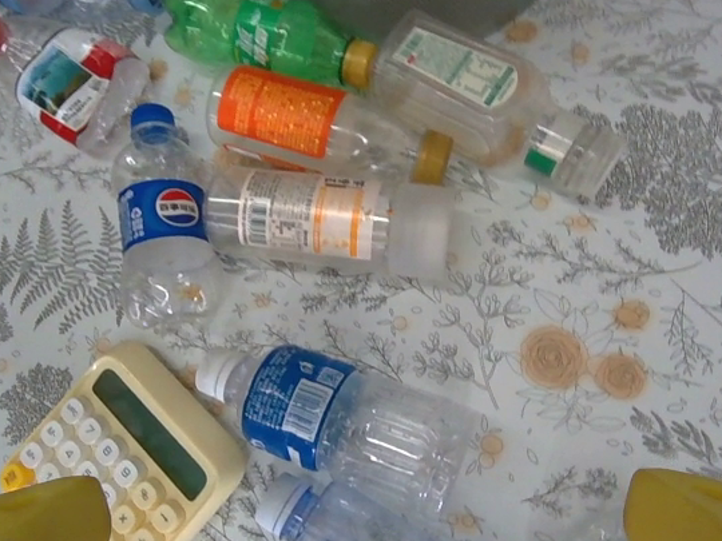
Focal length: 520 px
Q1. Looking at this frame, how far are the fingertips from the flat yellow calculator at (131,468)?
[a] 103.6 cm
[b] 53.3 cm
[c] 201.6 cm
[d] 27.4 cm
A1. d

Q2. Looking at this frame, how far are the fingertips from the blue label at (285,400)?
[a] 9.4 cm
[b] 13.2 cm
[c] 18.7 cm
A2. c

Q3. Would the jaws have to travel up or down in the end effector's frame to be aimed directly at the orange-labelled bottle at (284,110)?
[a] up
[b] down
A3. a

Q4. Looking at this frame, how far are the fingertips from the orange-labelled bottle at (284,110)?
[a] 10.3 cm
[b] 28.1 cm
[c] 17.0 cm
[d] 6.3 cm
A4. b

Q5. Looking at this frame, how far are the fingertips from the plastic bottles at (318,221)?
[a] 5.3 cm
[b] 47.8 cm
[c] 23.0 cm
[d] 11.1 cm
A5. c

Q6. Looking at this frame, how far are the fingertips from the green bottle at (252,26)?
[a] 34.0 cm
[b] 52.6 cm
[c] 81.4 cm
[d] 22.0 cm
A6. a

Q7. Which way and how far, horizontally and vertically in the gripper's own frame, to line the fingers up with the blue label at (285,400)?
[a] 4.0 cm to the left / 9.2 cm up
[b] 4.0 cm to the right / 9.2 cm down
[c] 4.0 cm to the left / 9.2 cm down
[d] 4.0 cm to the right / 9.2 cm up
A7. c

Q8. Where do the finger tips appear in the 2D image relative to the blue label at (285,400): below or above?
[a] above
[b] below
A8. b

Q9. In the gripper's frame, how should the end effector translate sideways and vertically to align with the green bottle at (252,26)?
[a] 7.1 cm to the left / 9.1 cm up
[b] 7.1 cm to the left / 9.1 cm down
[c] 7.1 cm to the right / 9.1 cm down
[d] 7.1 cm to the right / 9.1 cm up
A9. a

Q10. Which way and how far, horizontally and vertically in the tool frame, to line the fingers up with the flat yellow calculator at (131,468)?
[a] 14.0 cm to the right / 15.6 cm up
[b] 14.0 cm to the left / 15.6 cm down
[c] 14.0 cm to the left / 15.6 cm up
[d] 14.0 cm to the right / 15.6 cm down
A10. b

